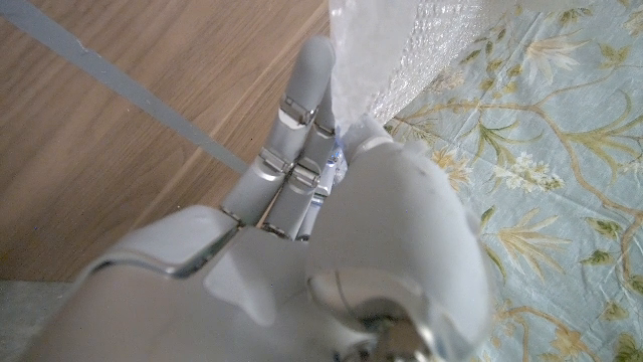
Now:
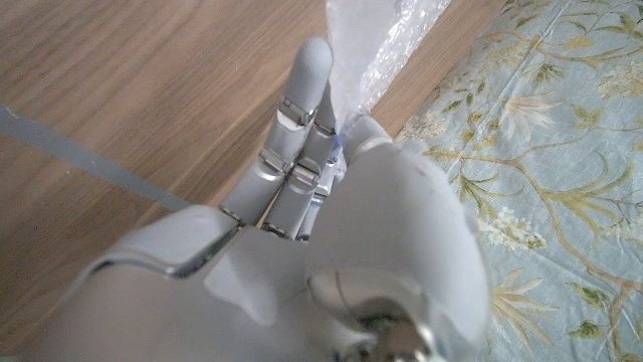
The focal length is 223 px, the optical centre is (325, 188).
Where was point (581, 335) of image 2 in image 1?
[592, 262]
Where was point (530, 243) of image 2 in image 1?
[548, 184]
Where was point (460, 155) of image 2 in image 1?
[479, 104]
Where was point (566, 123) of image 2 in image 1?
[591, 63]
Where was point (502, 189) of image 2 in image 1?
[521, 135]
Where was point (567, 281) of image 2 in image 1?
[582, 216]
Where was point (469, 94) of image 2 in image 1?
[489, 42]
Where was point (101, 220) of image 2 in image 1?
[155, 161]
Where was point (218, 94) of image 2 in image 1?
[252, 36]
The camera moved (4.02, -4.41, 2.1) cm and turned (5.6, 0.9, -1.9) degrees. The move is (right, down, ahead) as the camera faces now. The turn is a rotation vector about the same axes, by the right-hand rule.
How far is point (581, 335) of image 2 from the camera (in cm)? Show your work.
In image 1: (592, 262)
Lens distortion: small, but non-square pixels can throw off triangulation
Depth ≈ 34.4 cm
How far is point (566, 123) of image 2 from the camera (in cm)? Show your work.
In image 1: (591, 63)
Lens distortion: small, but non-square pixels can throw off triangulation
Depth ≈ 43.5 cm
